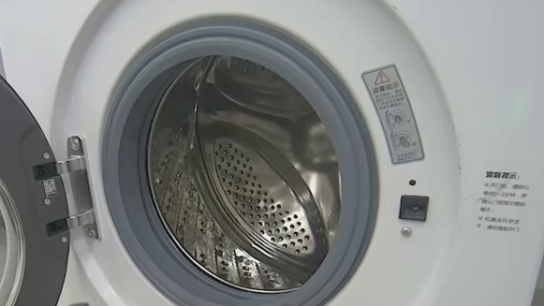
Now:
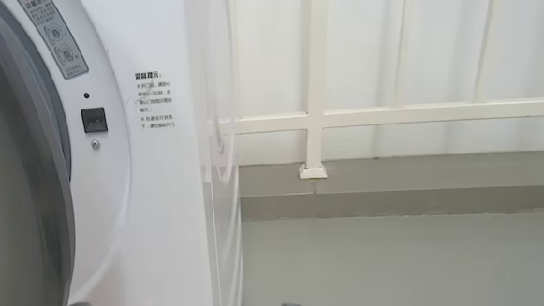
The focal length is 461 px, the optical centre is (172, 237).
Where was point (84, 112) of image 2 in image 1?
[404, 198]
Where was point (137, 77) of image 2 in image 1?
[488, 175]
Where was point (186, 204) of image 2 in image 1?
out of view
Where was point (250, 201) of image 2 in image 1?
hidden
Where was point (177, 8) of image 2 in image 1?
out of view
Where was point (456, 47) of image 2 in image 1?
out of view
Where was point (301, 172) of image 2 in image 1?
out of view
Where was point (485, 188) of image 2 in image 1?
out of view
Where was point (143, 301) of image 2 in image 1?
out of view
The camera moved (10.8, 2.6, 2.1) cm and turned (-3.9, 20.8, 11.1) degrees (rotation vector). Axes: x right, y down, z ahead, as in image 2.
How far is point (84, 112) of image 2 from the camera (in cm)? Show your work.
Match in image 1: (404, 198)
Lens distortion: small
Corrected for the turn = (404, 198) rotated by (3.9, -20.8, -11.1) degrees = (209, 147)
Parallax in x = 209 - 84 = 125 px
Pixels from centre = 209 - 172 = 37 px
Depth = (focal length * move right - pixels from centre * move ahead) / parallax = (461 * 10.8 - 37 * 2.1) / 125 = (4978.8 - 77.7) / 125 = 4901.1 / 125 = 39.2 cm
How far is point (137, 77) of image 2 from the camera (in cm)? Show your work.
Match in image 1: (488, 175)
Lens distortion: small
Corrected for the turn = (488, 175) rotated by (3.9, -20.8, -11.1) degrees = (270, 117)
Parallax in x = 270 - 137 = 133 px
Pixels from centre = 270 - 172 = 98 px
Depth = (focal length * move right - pixels from centre * move ahead) / parallax = (461 * 10.8 - 98 * 2.1) / 133 = (4978.8 - 205.8) / 133 = 4773 / 133 = 35.9 cm
